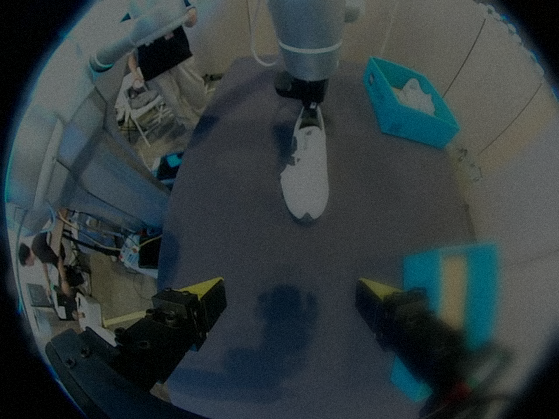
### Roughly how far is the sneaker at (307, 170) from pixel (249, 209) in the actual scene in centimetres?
16.9 cm

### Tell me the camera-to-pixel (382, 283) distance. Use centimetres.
38.7 cm

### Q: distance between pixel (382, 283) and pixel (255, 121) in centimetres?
59.3 cm

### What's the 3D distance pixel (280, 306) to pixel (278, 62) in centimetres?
100.0 cm

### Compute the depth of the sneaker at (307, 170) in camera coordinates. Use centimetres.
37.9 cm

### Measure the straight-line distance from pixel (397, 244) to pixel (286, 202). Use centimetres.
30.4 cm

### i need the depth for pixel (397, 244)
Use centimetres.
41.5 cm

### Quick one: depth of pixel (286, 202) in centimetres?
41.5 cm

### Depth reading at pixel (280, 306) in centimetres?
37.4 cm

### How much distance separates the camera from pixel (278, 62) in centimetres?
67.2 cm

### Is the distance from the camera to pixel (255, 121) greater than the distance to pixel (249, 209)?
Yes

